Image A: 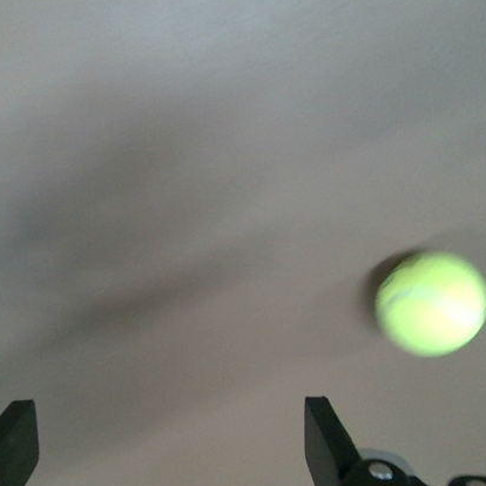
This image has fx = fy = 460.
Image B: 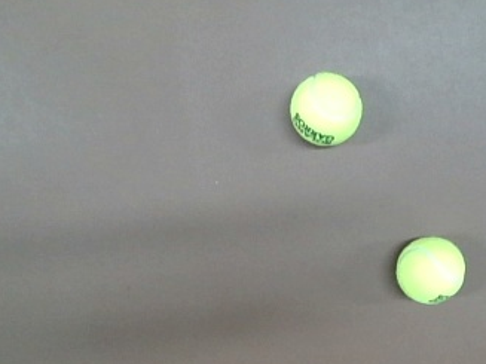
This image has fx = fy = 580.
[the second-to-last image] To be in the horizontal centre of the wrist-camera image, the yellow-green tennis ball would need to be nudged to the left.
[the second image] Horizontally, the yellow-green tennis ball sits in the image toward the right.
